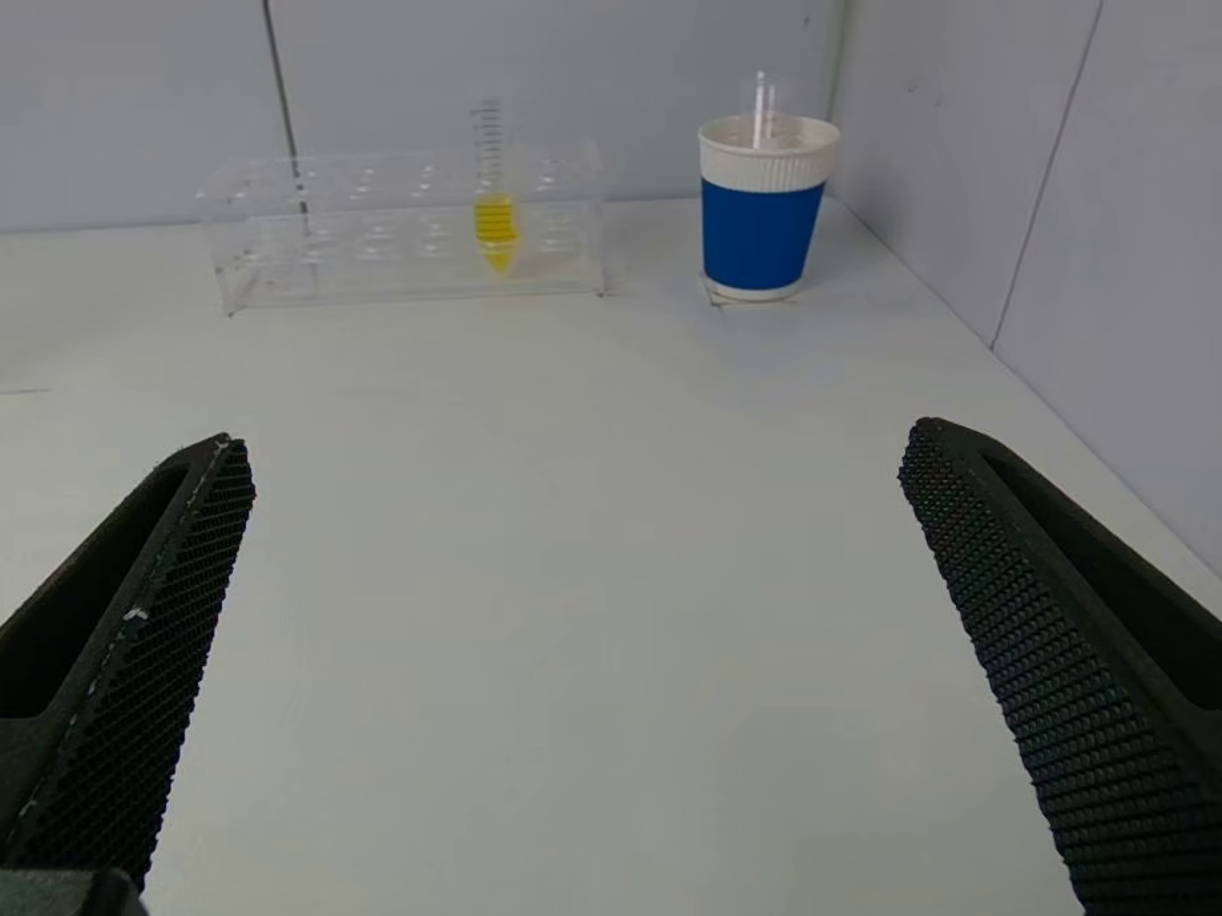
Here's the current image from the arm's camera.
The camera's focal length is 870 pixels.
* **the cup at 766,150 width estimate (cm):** 6.3
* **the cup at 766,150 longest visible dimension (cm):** 10.9
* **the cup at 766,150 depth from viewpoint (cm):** 45.4
